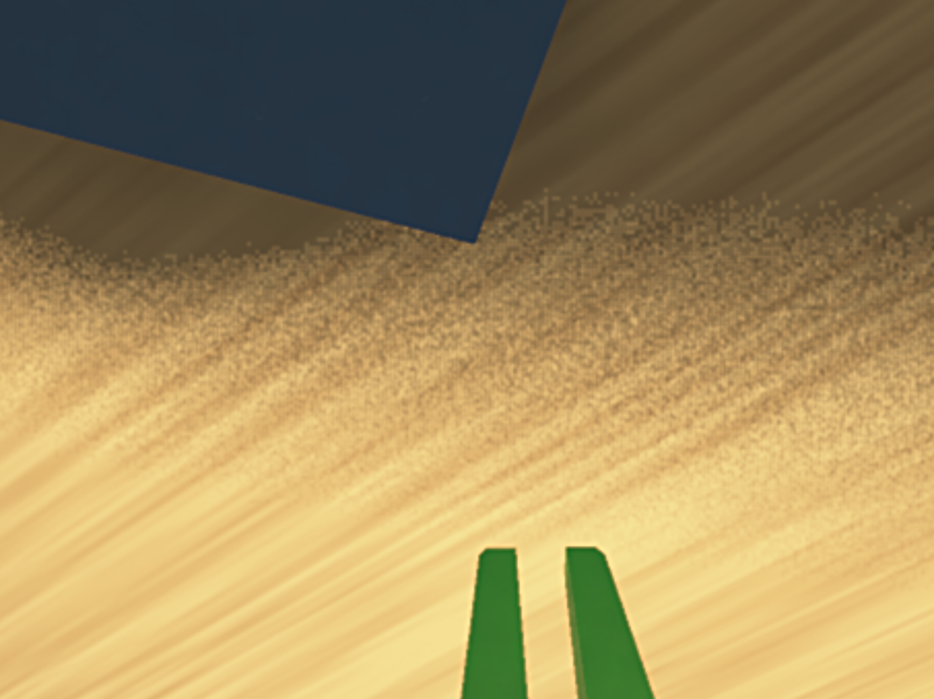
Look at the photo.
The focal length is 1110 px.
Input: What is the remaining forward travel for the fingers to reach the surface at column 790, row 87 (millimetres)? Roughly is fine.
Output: 76 millimeters along the approach axis.
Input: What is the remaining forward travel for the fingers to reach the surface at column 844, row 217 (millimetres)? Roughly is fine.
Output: 76 millimeters along the approach axis.
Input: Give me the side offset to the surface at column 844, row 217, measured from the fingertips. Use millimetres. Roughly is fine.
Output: Probably 59 millimeters to the right.
